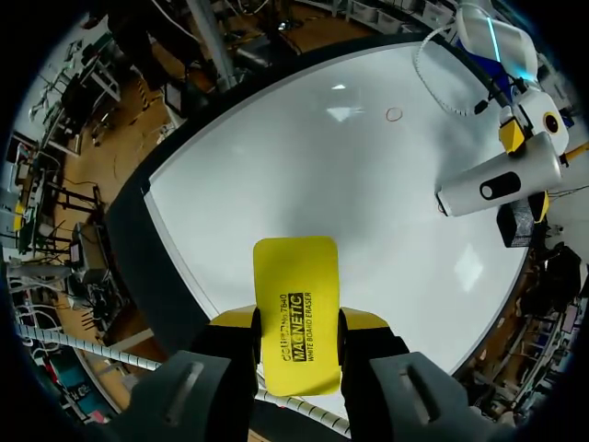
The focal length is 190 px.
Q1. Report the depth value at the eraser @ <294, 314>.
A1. 9.2 cm

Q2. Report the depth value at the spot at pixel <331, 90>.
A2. 24.6 cm

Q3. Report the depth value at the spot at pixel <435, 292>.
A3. 20.7 cm

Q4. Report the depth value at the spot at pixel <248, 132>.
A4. 24.0 cm

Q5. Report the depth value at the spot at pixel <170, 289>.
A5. 21.9 cm

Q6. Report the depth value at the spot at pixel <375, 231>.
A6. 22.0 cm

